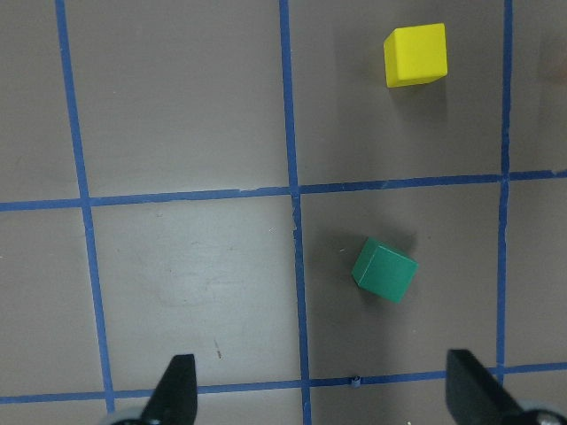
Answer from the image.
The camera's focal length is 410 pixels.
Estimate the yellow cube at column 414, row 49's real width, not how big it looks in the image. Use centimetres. about 6.1 centimetres
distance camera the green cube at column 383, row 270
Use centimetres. about 43.5 centimetres
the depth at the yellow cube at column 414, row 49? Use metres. about 0.406 metres
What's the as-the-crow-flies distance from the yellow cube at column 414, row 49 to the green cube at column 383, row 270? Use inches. about 8.9 inches
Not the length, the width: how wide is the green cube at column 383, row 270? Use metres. about 0.063 metres
